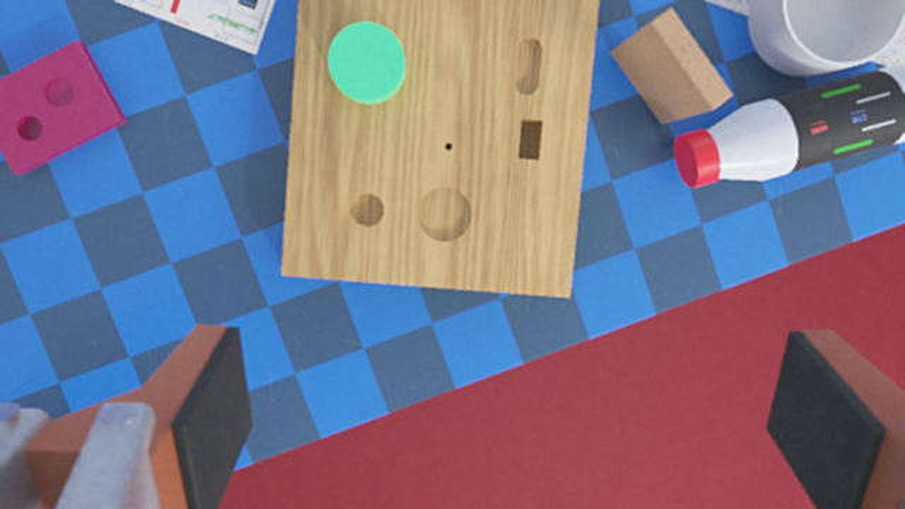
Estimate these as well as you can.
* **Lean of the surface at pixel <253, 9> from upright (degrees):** 90°
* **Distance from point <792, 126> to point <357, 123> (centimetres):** 23 centimetres
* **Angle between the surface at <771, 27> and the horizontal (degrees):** 89°
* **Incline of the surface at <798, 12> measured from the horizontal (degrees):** 0°
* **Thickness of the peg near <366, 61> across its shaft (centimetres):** 4 centimetres
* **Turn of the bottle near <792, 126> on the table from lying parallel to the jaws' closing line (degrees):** 16°
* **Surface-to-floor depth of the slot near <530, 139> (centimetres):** 2 centimetres
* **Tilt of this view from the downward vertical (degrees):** 6°
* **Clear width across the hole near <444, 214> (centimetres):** 3 centimetres
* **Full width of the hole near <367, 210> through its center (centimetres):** 2 centimetres
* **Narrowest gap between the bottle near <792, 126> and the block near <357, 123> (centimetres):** 5 centimetres
